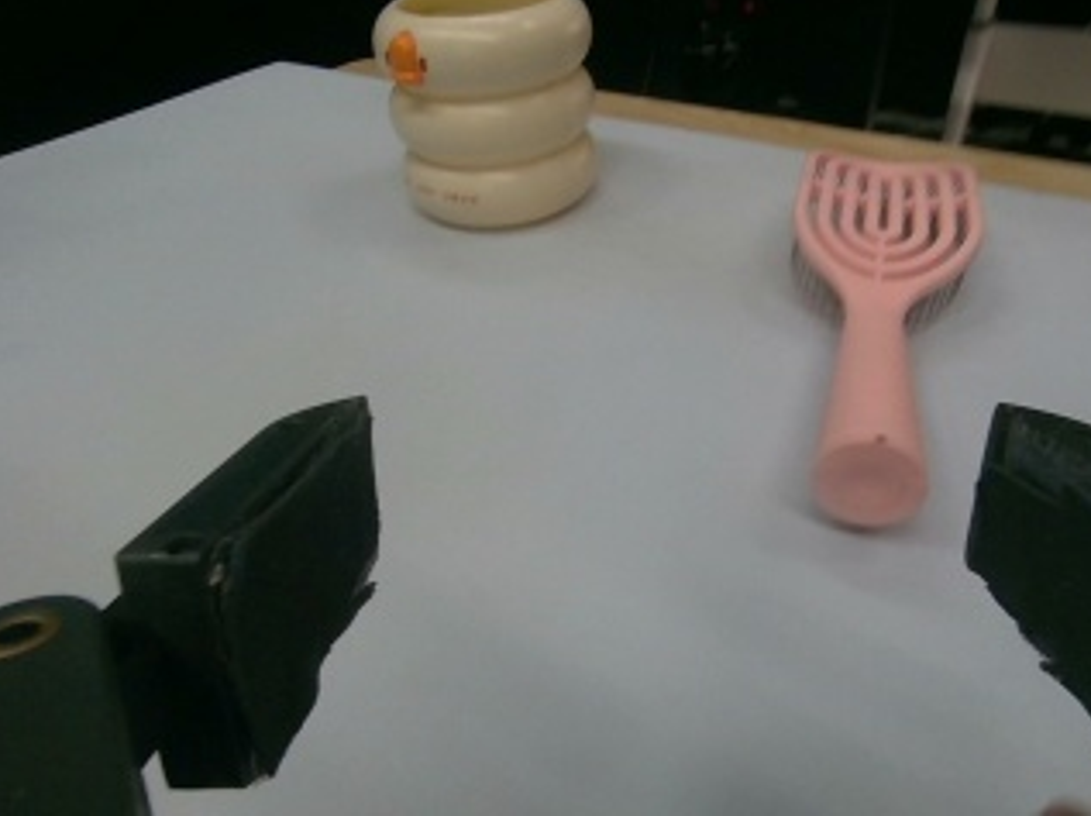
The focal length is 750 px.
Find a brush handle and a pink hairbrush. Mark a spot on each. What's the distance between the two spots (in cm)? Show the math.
Brush handle: pixel (869, 473), depth ~ 20.1 cm
Pink hairbrush: pixel (889, 218), depth ~ 30.5 cm
Gap in the image plane ~ 10.5 cm
Depth gap = 30.5 - 20.1 = 10.4 cm
Straight-line distance = sqrt(gap in the image plane**2 + depth gap**2) = sqrt(10.5**2 + 10.4**2) = 14.8 cm
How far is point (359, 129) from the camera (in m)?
0.505
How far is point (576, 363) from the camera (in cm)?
28.9
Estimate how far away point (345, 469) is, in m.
0.083
